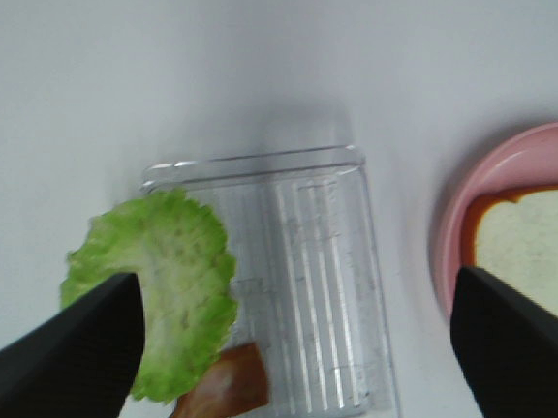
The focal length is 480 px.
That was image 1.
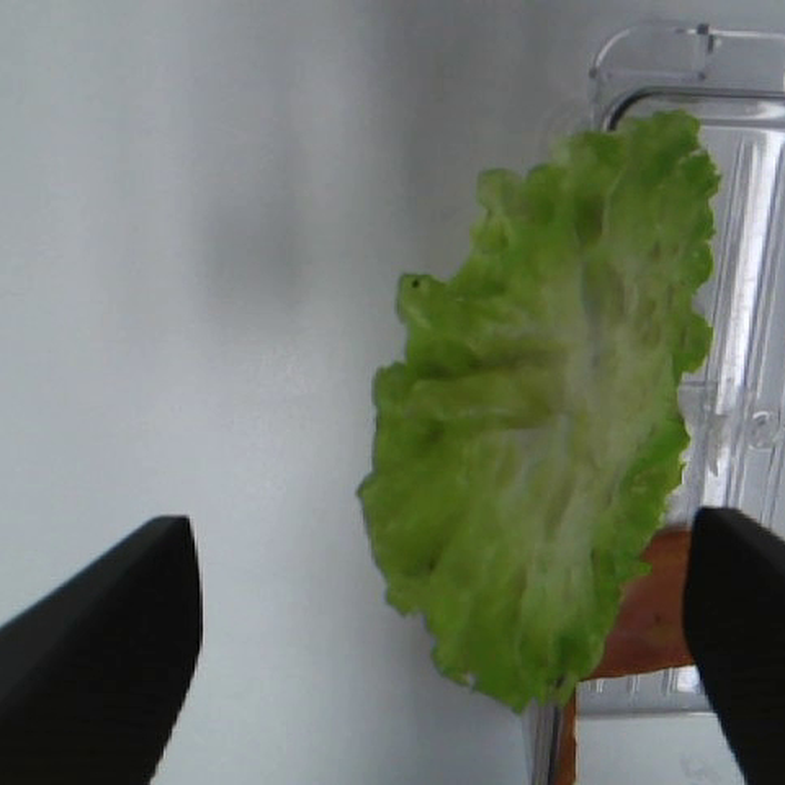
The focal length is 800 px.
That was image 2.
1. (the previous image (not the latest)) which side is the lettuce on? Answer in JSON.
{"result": "left"}
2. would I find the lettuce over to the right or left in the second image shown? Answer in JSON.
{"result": "right"}
